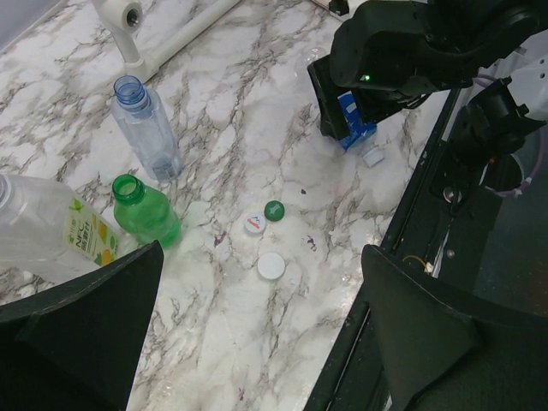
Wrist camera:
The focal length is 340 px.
1. If a cover slid in from the right edge of the image, would the bottle @ (x=138, y=110) be hidden before or after the white cap @ (x=271, y=265)?
after
2. If the camera pans right, will the bottle @ (x=138, y=110) drift toward the middle of the frame?
no
